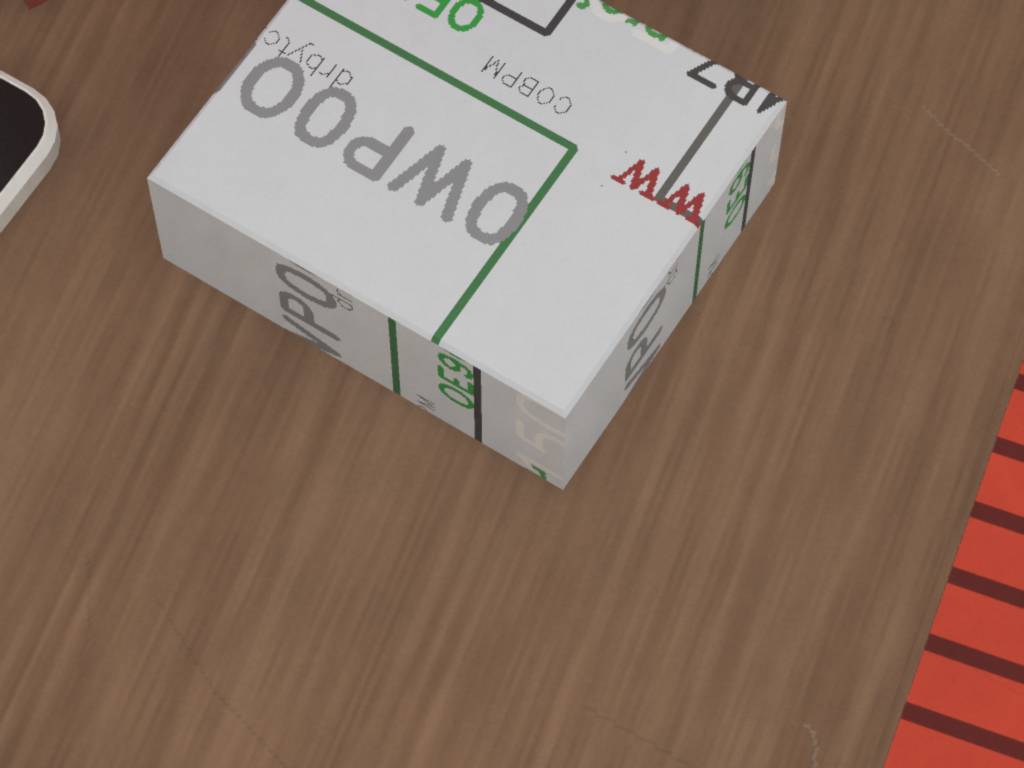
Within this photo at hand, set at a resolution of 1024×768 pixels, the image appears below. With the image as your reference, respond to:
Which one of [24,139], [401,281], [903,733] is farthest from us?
[903,733]

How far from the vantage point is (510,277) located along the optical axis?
555 mm

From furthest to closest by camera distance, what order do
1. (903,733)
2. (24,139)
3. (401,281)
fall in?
(903,733) > (24,139) > (401,281)

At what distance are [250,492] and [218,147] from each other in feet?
0.20

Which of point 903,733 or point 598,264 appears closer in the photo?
point 598,264

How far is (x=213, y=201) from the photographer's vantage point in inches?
22.11

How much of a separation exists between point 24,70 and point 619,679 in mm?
165

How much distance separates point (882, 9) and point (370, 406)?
128 millimetres

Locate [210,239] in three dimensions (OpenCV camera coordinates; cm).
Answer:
(-5.3, -2.6, 57.1)

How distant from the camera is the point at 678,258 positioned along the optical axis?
55.9 centimetres

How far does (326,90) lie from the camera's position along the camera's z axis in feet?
1.88

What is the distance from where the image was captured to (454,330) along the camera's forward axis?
1.806 feet

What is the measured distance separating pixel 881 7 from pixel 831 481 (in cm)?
10.0

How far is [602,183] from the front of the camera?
56.3 cm

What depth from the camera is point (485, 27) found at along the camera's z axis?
0.58m

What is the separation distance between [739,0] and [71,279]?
138 mm

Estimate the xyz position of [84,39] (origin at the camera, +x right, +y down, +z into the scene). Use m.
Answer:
(-0.081, -0.066, 0.613)

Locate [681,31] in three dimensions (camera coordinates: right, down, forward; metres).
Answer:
(0.032, -0.067, 0.614)

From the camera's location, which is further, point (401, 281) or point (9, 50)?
point (9, 50)

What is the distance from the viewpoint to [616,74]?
22.56 inches

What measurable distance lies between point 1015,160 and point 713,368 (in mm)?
72

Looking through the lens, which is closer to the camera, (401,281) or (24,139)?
(401,281)

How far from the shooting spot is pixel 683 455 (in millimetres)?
575
